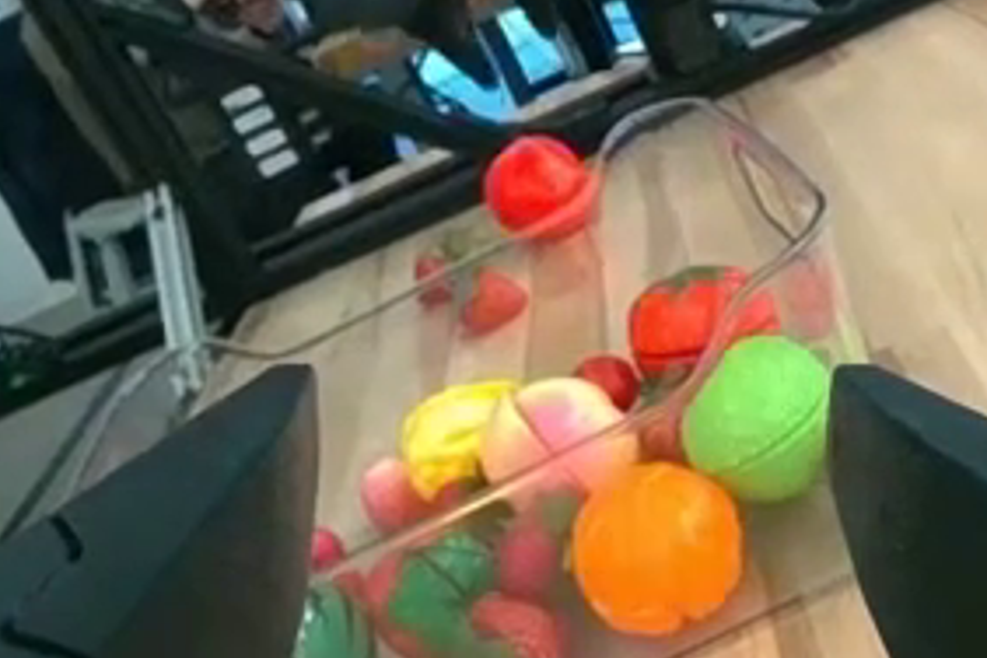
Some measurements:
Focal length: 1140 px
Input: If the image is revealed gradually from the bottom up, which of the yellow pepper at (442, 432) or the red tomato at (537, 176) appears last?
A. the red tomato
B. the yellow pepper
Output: A
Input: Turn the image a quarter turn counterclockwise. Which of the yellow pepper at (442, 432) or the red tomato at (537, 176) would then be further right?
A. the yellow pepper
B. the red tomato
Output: A
